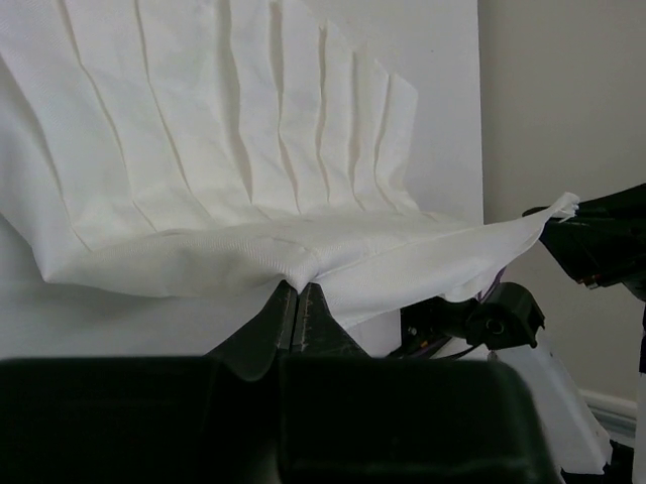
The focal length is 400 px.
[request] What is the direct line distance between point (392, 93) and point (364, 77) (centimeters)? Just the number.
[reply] 5.4
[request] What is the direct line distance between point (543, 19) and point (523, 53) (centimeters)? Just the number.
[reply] 5.6
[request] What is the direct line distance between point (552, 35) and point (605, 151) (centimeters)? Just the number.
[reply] 21.5
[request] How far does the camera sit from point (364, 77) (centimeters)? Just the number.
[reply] 43.8
